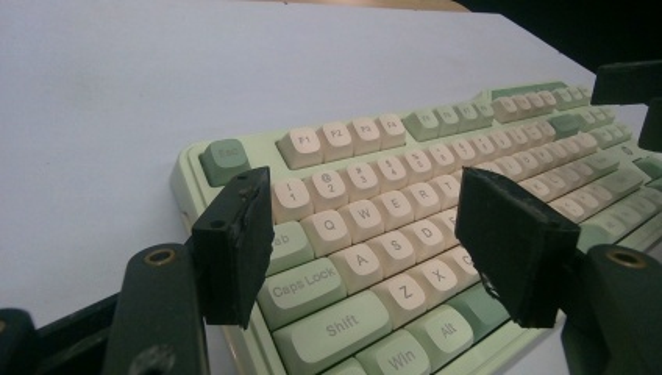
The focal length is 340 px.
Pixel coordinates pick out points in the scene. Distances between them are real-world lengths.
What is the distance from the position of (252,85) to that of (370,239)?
0.165 m

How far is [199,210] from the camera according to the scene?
13.7 centimetres

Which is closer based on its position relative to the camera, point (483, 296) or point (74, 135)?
point (483, 296)

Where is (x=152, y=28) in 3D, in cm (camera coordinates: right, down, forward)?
(-14.4, -12.8, 27.2)

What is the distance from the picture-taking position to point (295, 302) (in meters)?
0.118

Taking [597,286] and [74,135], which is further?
[74,135]

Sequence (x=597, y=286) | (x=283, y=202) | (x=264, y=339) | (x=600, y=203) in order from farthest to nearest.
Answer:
1. (x=600, y=203)
2. (x=283, y=202)
3. (x=264, y=339)
4. (x=597, y=286)

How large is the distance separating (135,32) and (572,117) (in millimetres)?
353

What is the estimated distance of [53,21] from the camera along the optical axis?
24.7cm

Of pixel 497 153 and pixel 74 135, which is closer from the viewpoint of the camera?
pixel 74 135

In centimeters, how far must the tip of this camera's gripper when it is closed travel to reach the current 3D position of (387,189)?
6.1

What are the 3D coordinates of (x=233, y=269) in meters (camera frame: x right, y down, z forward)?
(-0.020, 0.017, 0.070)

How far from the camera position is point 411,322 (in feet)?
0.424

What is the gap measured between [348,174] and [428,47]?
0.965 ft

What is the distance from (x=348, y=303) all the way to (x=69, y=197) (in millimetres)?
138

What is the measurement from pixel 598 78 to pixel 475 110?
7.0 cm

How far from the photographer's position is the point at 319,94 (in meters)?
0.268

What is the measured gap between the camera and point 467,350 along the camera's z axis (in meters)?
0.129

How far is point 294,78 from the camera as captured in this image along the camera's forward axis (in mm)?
274

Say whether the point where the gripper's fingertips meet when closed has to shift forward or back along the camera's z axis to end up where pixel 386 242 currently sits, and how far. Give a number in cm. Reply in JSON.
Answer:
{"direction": "forward", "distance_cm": 3.3}

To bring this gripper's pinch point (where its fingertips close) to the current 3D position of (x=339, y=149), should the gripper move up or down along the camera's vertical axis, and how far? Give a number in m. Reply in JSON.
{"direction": "up", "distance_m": 0.021}

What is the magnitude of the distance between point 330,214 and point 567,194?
0.161 meters

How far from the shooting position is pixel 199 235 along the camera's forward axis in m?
0.069

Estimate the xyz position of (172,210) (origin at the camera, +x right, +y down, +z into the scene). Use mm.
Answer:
(-78, 11, 167)

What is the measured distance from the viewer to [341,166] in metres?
0.172

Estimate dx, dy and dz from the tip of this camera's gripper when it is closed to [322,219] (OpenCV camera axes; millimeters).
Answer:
(-13, 11, 32)

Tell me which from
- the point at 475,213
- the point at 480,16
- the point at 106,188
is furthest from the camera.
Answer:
the point at 480,16
